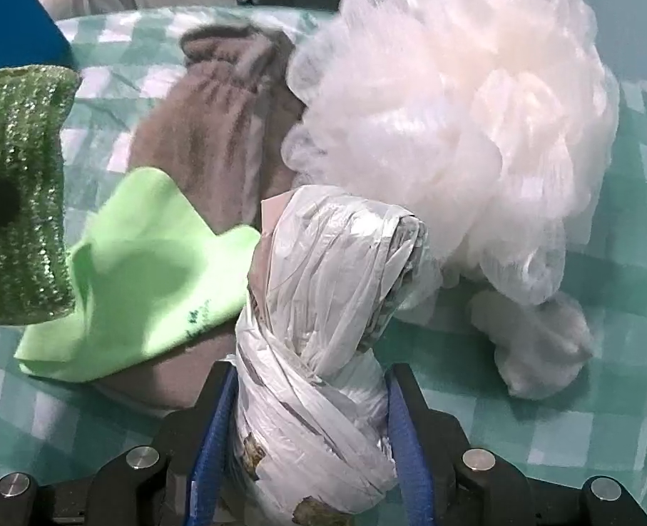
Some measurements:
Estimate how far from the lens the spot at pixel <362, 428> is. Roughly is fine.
Approximately 10 cm.
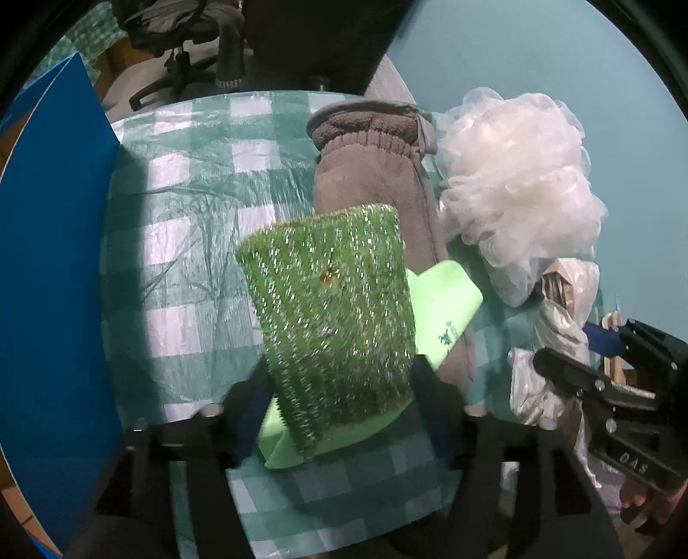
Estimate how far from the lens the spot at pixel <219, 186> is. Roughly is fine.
Approximately 16 cm.
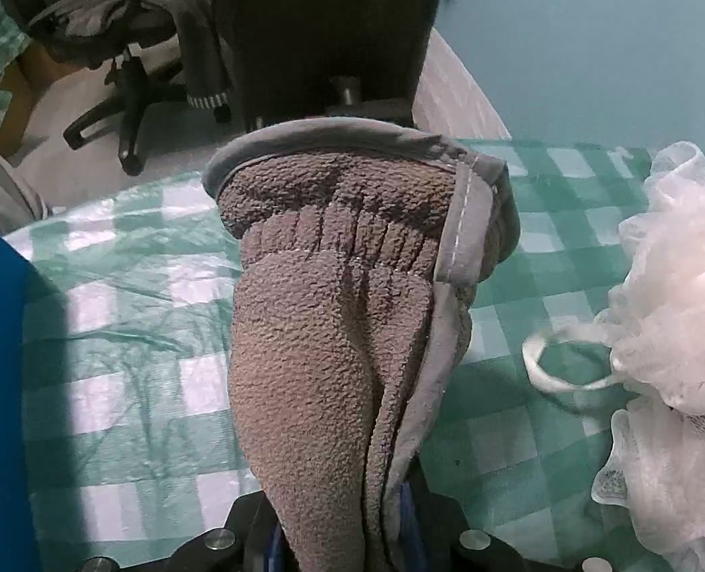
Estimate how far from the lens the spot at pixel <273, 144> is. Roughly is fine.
Approximately 10 cm.
